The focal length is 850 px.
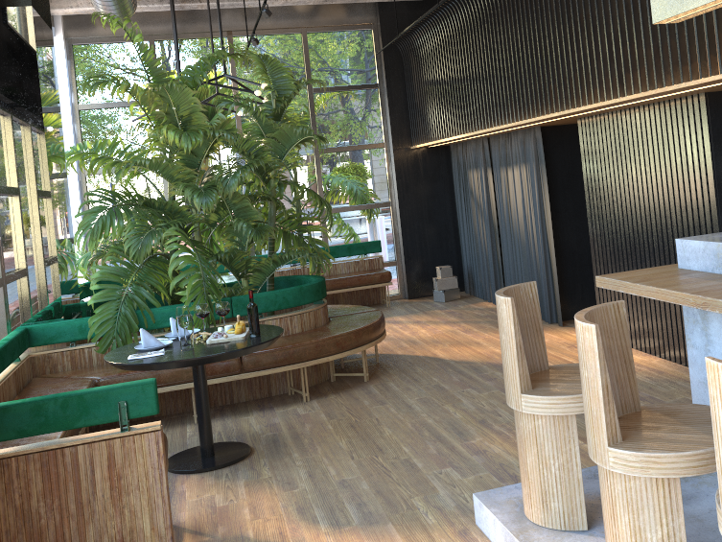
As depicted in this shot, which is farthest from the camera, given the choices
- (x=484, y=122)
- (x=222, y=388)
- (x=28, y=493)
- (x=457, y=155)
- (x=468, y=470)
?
(x=457, y=155)

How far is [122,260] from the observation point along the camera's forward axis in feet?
23.2

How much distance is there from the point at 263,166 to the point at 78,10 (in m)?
4.25

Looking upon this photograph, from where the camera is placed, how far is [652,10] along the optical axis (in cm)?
411

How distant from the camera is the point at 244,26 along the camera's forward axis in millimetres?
11042

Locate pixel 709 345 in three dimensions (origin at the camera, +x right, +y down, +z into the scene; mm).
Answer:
(1706, 374, 4096)

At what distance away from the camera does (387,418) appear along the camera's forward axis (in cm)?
611

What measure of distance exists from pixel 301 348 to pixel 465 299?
4.62 meters

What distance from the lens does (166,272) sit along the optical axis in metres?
7.35

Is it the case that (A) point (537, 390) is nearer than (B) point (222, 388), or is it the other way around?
(A) point (537, 390)

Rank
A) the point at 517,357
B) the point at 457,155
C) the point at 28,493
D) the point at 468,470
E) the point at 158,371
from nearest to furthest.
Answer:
the point at 517,357 < the point at 28,493 < the point at 468,470 < the point at 158,371 < the point at 457,155

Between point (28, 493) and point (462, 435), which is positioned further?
point (462, 435)

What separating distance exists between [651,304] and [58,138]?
5155mm

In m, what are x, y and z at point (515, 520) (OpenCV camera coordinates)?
(0.67, 1.07, 3.76)

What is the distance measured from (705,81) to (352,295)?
731 cm

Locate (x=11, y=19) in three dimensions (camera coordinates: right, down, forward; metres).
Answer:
(-2.67, -1.93, 6.68)

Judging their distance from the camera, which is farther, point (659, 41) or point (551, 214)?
point (551, 214)

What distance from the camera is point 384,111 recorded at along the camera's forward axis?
1152 centimetres

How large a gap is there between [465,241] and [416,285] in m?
0.95

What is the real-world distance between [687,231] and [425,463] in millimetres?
2627

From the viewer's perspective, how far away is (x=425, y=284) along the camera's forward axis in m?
11.7

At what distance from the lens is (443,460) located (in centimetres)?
508

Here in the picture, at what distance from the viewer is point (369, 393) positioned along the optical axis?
22.5 feet
